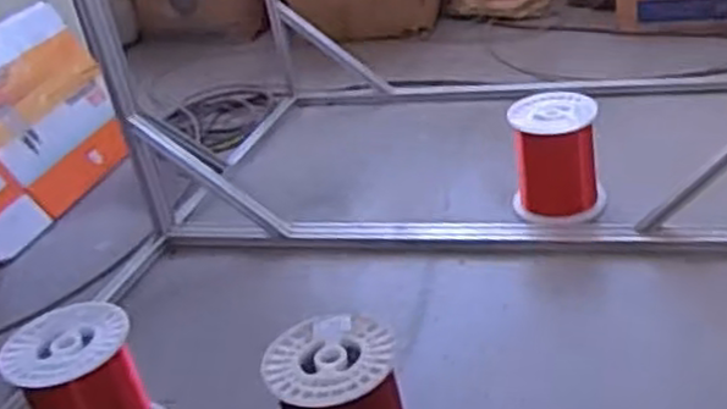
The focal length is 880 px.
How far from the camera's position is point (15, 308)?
2.031 meters

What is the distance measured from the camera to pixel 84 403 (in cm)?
144.8

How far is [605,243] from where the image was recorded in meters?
1.732

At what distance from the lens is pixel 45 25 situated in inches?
103.09

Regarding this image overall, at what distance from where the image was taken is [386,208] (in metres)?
2.134

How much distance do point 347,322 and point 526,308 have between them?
46.7 centimetres

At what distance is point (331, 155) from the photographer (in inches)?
93.89

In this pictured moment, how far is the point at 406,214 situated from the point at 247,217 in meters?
0.371

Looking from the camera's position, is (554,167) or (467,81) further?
(467,81)

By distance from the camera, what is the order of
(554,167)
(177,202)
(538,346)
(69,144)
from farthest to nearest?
(69,144), (177,202), (554,167), (538,346)

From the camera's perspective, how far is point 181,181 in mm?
2176

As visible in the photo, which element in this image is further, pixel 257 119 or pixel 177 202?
pixel 257 119

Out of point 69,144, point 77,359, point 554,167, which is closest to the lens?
point 77,359

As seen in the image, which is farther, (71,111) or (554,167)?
(71,111)

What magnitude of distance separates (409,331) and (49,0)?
164.3cm

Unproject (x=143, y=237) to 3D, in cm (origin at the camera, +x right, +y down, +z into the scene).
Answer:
(-50.9, 7.6, 212.0)

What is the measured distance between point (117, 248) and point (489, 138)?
0.992 metres

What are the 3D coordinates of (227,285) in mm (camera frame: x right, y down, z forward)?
(-288, 173, 1936)

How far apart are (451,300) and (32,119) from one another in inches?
52.44

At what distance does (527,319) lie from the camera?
5.436ft

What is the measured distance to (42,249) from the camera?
7.107 ft

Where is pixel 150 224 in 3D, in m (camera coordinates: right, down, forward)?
(-0.498, 0.045, 2.143)

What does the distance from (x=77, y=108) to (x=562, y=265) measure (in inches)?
58.45
